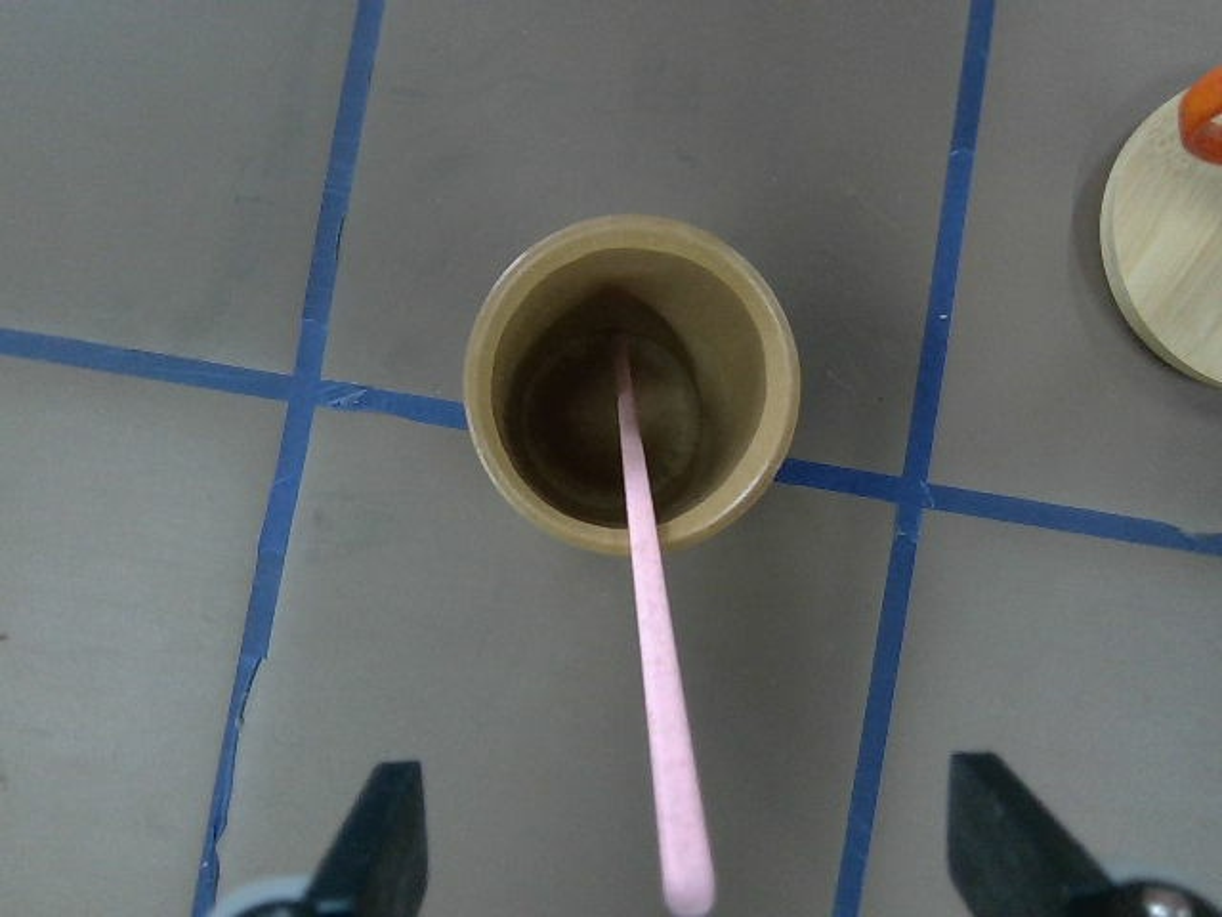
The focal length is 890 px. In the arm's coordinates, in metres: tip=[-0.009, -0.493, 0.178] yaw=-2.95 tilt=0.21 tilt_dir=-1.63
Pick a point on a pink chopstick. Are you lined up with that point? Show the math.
Pink chopstick: pixel (690, 887)
Going straight down, the gripper lands at: (680, 778)
Gap right in the picture ≈ -0.002 m
Gap up in the picture ≈ -0.007 m
Picture right, in the arm's axes = (cos(yaw), sin(yaw)) = (cos(-2.95), sin(-2.95)) = (-0.982, -0.190)
Picture up, in the arm's axes = (-sin(yaw), cos(yaw)) = (0.190, -0.982)
Move = gap right × picture right + gap up × picture up = -0.002 × (-0.982, -0.190) + (-0.007) × (0.190, -0.982) = (0.001, 0.007) m
Goal = tip + move = (-0.009, -0.493) + (0.001, 0.007) = (-0.008, -0.486) m
Length of the move = √(0.001² + 0.007²) = 0.007 m
Lined up (within 0.02 m)? 0.007 < 0.02, so yes
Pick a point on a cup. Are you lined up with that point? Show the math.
Cup: pixel (655, 281)
Going straight down, the gripper lands at: (680, 778)
Gap right in the picture ≈ 0.006 m (as if seen from straight overhead; perspective puts the point's pixel left of the landing spot)
Gap up in the picture ≈ 0.115 m
Picture right, in the arm's axes = (cos(yaw), sin(yaw)) = (cos(-2.95), sin(-2.95)) = (-0.982, -0.190)
Picture up, in the arm's axes = (-sin(yaw), cos(yaw)) = (0.190, -0.982)
Move = gap right × picture right + gap up × picture up = 0.006 × (-0.982, -0.190) + 0.115 × (0.190, -0.982) = (0.016, -0.114) m
Goal = tip + move = (-0.009, -0.493) + (0.016, -0.114) = (0.007, -0.607) m
Length of the move = √(0.016² + (-0.114)²) = 0.115 m
Lined up (within 0.02 m)? 0.115 ≥ 0.02, so no
